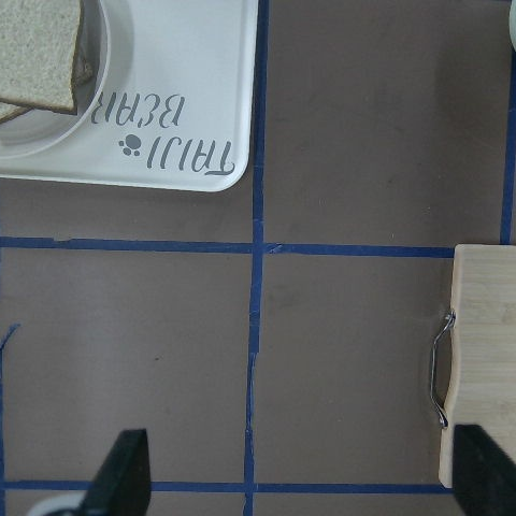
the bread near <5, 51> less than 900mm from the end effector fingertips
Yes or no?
Yes.
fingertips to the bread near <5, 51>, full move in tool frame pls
218mm to the left, 202mm up, 259mm forward.
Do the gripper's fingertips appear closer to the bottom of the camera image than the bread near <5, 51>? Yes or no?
Yes.
